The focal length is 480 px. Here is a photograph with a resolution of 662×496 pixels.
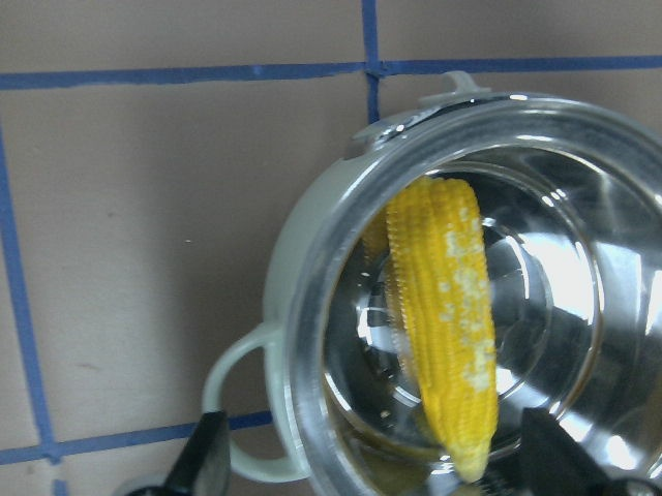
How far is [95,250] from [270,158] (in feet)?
0.43

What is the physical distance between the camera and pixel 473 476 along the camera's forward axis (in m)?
0.29

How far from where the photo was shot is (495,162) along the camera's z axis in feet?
0.93

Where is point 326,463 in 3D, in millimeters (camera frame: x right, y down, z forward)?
(-3, 95, 214)

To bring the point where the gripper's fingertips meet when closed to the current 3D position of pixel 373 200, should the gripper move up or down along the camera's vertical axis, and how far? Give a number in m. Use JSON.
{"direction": "up", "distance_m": 0.079}

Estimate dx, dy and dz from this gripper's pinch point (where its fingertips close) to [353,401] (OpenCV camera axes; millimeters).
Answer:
(0, 37, 137)

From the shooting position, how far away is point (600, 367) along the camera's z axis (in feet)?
1.02

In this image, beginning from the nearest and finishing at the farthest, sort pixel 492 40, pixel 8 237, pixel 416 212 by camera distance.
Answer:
1. pixel 416 212
2. pixel 8 237
3. pixel 492 40

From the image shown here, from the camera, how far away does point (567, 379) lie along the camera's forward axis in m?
0.32

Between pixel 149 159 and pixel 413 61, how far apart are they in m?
0.19

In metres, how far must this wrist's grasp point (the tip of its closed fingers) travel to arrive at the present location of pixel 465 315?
0.12

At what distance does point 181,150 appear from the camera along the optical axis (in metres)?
0.32

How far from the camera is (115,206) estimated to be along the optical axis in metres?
0.31

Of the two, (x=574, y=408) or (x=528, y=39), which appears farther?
(x=528, y=39)

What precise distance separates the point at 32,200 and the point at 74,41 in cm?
10.4

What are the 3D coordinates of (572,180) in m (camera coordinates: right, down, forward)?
(0.133, -0.039, 0.268)

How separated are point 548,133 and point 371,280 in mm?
131

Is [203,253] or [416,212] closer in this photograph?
[416,212]

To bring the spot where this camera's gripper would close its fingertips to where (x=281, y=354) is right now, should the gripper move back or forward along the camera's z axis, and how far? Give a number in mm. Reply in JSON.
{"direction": "forward", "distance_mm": 49}

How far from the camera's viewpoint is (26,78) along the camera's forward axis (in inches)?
11.73

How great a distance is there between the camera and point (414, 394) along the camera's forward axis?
12.04 inches

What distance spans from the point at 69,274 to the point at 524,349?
309mm

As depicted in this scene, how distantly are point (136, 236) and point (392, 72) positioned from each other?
208 mm

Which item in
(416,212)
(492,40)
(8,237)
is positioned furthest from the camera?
(492,40)

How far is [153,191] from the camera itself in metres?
0.32

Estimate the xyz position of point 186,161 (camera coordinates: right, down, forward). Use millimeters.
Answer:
(-98, -59, 318)
